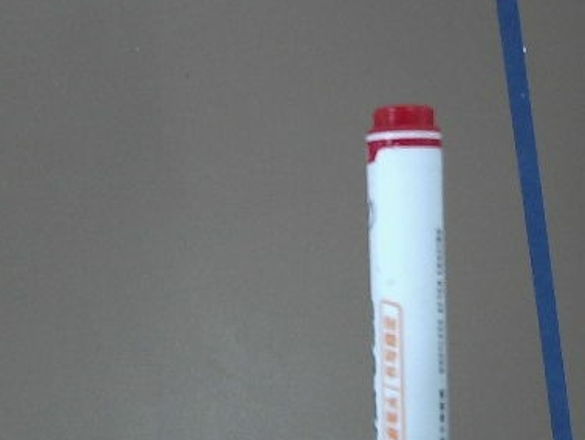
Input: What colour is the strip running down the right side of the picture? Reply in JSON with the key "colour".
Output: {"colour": "blue"}
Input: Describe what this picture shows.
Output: A white marker with a red end and printed writing on its side lies on a plain grey-brown surface, with a blue strip to its right.
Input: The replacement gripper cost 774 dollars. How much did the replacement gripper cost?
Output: The replacement gripper cost 774 dollars.
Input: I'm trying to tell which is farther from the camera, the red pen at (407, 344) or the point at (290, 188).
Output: the point at (290, 188)
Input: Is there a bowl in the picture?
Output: No, there is no bowl in the picture.
